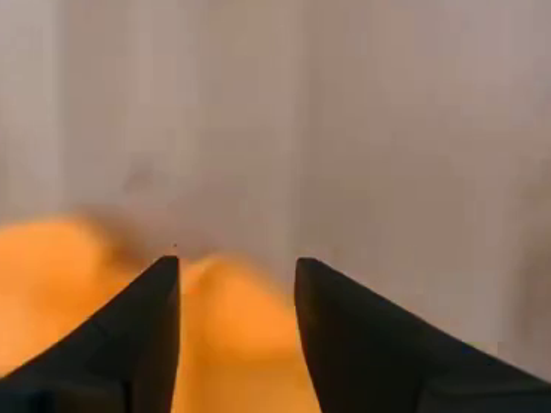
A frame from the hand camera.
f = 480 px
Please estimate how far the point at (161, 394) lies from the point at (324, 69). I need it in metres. 0.18 metres
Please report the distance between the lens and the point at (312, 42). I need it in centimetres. 23 centimetres
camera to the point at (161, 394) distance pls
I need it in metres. 0.08 metres
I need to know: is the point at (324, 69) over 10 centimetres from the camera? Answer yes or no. Yes
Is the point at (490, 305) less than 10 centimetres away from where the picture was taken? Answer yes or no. No
